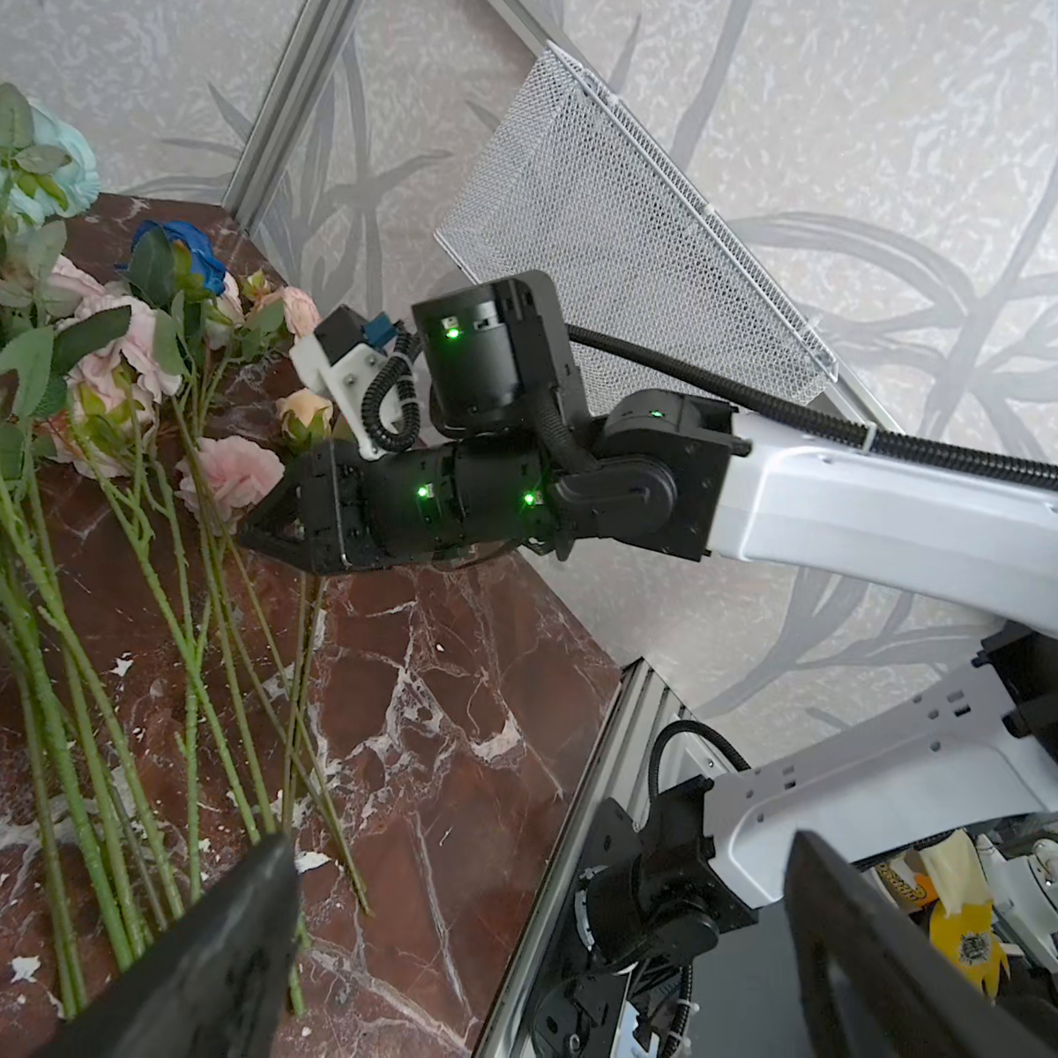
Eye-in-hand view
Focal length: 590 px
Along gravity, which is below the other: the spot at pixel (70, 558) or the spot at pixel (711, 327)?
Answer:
The spot at pixel (70, 558)
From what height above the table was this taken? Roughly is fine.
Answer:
Around 39 cm
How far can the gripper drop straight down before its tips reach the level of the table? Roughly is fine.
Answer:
Around 31 cm
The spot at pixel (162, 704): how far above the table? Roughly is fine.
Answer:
Around 0 cm
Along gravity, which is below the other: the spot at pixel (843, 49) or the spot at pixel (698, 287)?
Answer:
The spot at pixel (698, 287)
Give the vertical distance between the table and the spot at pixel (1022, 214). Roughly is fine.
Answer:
Around 54 cm
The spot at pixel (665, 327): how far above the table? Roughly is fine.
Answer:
Around 28 cm
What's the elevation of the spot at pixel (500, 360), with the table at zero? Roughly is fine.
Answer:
Around 28 cm
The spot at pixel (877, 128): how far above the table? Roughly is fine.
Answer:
Around 50 cm
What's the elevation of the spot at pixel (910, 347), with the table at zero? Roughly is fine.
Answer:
Around 42 cm
